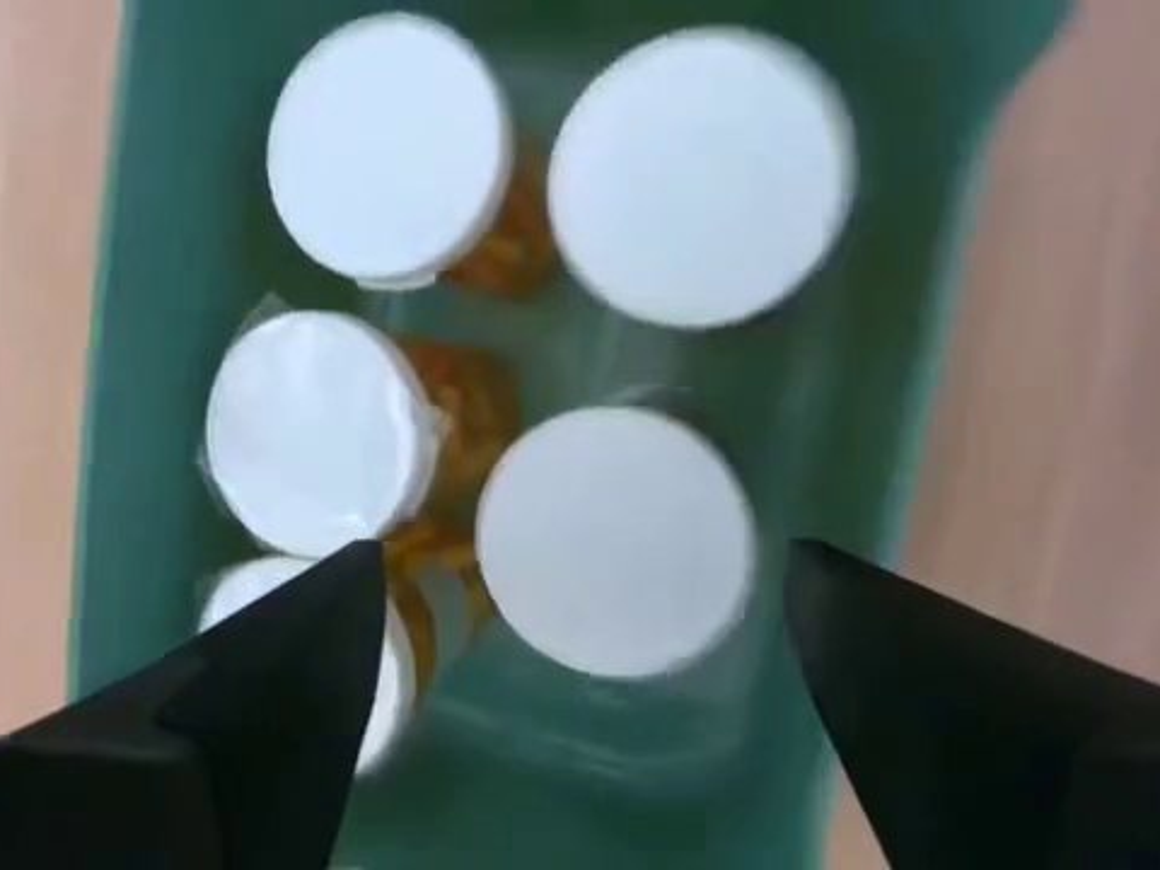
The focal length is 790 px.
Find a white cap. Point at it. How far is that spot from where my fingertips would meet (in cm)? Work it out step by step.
Where the fingertips would meet: at (591, 579), depth: about 11.0 cm
White cap: at (702, 158), depth: about 11.8 cm
Ahead = object depth - fingertip depth = 11.8 - 11.0 = 0.8 cm
Right of the fingertips: about 1.8 cm
Down from the fingertips: about -6.2 cm
Straight-line distance = sqrt(ahead^2 + right^2 + down^2) = sqrt(0.8^2 + 1.8^2 + (-6.2)^2) = 6.5 cm
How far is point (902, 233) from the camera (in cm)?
17.1
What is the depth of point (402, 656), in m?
0.142
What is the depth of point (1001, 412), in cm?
16.8
